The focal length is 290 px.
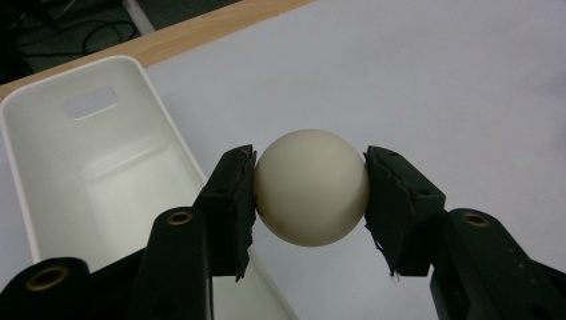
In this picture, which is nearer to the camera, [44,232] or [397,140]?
[44,232]

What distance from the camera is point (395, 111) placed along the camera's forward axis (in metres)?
0.328

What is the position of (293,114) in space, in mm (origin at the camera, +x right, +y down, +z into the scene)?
(11, -52, 324)

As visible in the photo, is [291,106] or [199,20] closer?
[291,106]

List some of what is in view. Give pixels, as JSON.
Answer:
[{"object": "smooth cream-white round ball", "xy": [310, 187]}]

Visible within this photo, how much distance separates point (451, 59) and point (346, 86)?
15.4cm

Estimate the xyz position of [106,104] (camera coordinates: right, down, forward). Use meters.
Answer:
(-0.203, -0.064, 0.330)

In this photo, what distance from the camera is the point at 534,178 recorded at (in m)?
0.284

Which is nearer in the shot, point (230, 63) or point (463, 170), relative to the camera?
point (463, 170)

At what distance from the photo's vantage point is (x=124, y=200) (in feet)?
0.866

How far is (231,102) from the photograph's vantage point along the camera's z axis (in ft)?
1.091

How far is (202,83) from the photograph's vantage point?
0.349m

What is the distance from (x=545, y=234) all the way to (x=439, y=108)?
0.155 meters

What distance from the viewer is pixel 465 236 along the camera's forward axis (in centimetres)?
6.2

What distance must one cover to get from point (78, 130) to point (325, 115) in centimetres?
23.9

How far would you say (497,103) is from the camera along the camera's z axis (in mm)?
336

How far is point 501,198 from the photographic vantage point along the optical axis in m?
0.271

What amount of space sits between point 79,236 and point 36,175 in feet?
0.201
